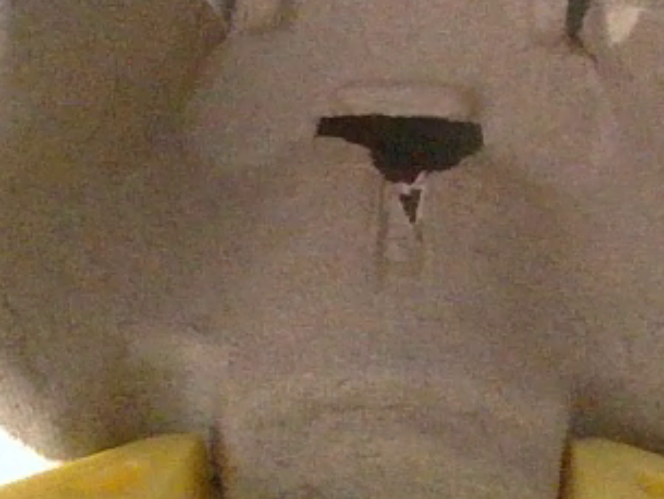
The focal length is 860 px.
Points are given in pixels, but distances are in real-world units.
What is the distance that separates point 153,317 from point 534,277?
39 mm

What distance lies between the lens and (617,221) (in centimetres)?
9.1

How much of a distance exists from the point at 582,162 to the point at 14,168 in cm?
6.0

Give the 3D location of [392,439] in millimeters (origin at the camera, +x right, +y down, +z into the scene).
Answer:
(6, 17, 80)

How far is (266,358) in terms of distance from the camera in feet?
0.27

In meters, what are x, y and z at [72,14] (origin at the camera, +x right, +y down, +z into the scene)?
(-0.025, -0.023, 0.082)

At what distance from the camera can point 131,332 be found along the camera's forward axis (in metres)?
0.09

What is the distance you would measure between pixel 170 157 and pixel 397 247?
0.03 meters

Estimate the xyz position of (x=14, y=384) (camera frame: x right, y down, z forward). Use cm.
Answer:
(-3.1, 1.3, 8.5)

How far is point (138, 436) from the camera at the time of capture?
9.1 centimetres

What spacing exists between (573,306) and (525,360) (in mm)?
11

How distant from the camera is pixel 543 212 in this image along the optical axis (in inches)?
3.77

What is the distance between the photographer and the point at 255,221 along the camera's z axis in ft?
0.31

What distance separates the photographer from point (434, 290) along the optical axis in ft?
0.28

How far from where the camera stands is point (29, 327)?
0.09m

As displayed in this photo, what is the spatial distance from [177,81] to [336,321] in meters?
0.04

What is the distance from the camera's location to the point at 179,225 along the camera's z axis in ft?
0.31

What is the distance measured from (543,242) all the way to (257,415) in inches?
1.41
